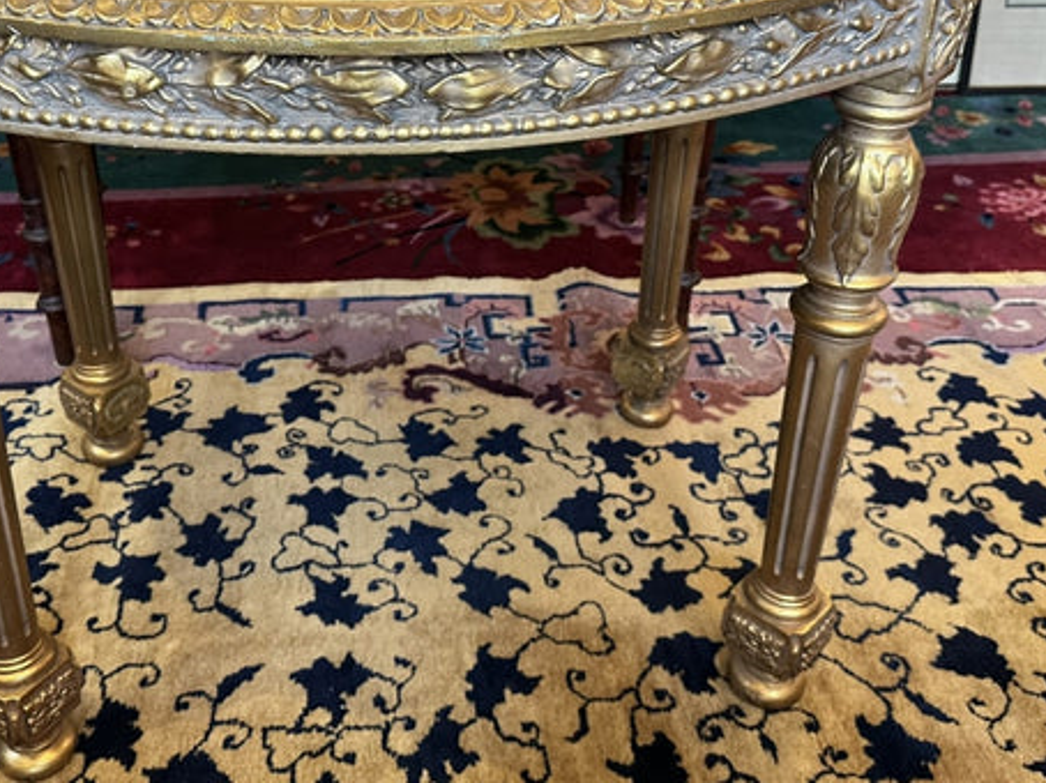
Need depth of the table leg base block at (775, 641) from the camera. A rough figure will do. 1241 millimetres.
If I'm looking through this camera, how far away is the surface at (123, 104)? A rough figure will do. 938 millimetres.
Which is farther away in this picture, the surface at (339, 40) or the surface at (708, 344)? The surface at (708, 344).
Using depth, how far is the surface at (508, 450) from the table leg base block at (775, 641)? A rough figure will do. 399 millimetres.
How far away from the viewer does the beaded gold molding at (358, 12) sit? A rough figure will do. 875 millimetres.
